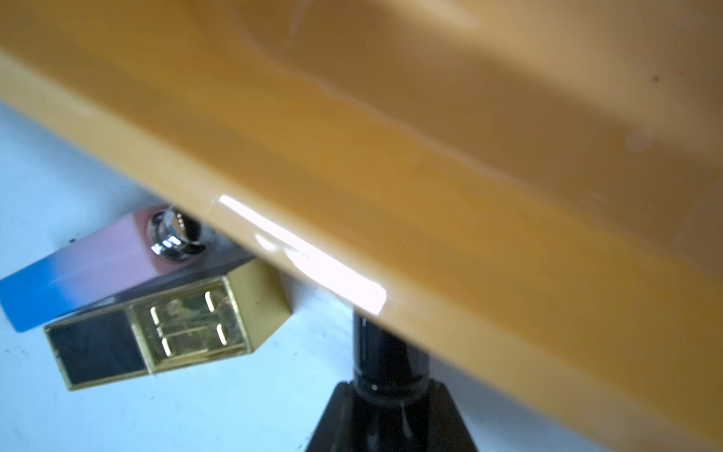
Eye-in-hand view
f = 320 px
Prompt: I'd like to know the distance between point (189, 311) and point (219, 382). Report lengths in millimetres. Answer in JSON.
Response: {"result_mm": 45}

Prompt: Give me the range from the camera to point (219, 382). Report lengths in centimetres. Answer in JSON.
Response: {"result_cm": 12.7}

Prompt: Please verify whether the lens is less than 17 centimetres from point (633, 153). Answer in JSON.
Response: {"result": true}

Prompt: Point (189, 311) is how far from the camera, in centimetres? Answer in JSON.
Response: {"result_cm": 9.7}

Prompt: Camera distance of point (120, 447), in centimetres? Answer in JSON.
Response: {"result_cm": 14.8}

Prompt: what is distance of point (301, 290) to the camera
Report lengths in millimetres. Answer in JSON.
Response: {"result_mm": 111}

